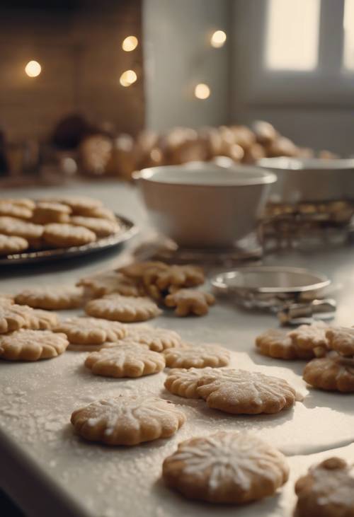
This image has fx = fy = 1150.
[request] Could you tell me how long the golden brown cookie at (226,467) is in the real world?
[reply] About 76 mm
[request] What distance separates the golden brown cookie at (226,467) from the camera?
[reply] About 695 mm
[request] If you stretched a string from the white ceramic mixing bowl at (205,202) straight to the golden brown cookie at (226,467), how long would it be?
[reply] About 526 mm
